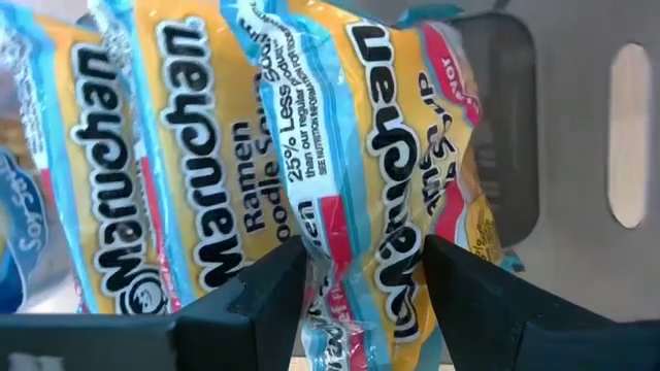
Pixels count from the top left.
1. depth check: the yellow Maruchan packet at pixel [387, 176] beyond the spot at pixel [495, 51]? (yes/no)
No
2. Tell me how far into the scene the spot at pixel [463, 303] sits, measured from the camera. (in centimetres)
The depth of the spot at pixel [463, 303] is 7.9 cm.
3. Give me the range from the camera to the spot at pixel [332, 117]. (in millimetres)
The depth of the spot at pixel [332, 117] is 83 mm.
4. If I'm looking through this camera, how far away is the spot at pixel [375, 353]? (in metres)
The z-distance from the camera to the spot at pixel [375, 353] is 0.097 m.
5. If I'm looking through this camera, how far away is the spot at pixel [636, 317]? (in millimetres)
The depth of the spot at pixel [636, 317] is 174 mm.
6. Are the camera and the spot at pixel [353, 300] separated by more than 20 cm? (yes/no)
No
